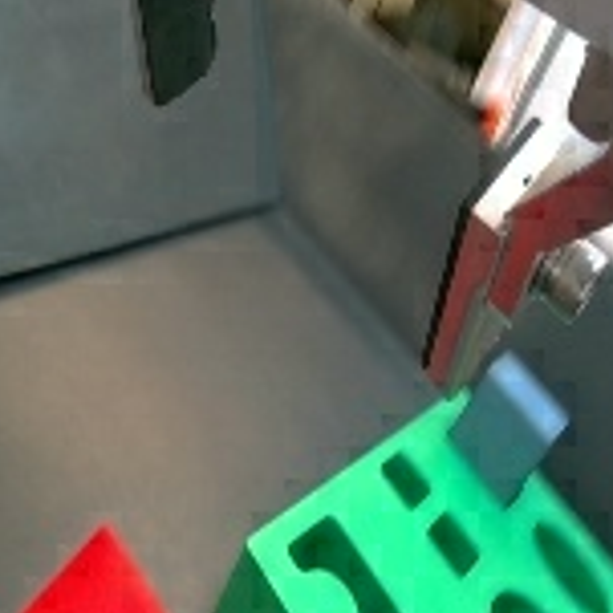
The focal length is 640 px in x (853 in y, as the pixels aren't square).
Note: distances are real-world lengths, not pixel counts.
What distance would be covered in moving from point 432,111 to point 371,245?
0.102 meters

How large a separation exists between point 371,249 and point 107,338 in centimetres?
25.7

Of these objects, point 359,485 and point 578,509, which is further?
point 578,509

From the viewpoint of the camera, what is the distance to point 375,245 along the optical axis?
0.578 meters

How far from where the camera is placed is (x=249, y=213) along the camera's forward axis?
1.940 feet

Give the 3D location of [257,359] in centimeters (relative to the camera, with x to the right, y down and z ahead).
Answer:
(-3.7, 3.0, 47.3)

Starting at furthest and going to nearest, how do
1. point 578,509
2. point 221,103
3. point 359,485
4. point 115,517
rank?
point 221,103 > point 578,509 > point 359,485 > point 115,517

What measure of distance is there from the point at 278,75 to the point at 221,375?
10.77 inches

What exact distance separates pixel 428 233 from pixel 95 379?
0.983 feet

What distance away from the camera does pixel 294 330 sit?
514 millimetres

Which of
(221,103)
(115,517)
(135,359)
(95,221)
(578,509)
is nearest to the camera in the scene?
(115,517)

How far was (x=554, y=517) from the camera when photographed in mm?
431

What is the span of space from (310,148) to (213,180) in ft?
0.347

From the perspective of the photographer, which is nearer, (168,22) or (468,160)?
(168,22)

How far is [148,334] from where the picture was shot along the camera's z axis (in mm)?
435

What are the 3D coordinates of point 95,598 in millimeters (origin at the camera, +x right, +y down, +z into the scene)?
(-59, 61, 172)

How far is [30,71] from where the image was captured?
0.424 m

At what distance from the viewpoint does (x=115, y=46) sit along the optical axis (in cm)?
48.2

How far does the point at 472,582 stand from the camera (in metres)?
0.359

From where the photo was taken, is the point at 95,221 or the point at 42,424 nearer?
the point at 42,424

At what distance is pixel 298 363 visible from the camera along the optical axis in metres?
0.491

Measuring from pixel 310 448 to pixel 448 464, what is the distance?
0.093m

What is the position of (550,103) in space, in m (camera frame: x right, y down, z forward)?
(0.223, -0.140, 0.594)
